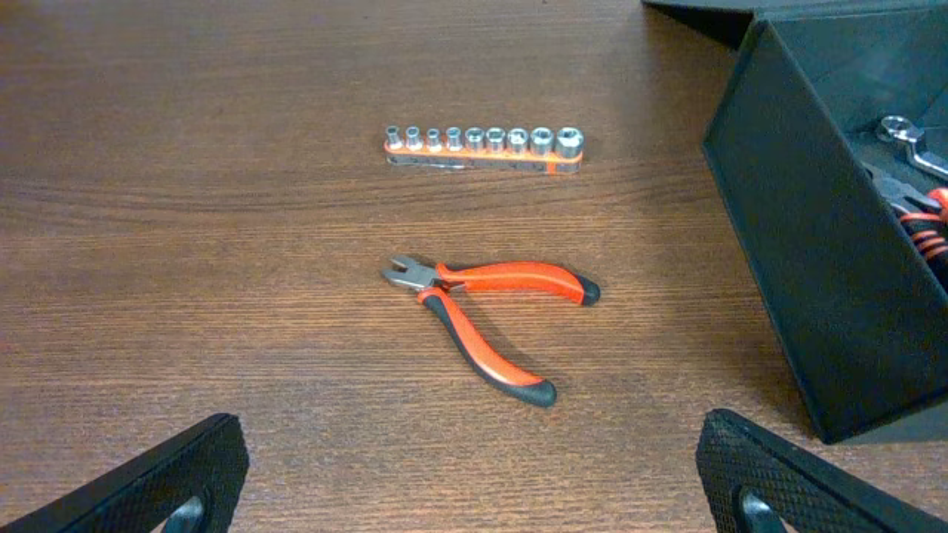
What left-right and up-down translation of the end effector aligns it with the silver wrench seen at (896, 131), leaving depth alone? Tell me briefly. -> Shift it 9.5 inches right and 0.9 inches up.
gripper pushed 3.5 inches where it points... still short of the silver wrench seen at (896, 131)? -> yep
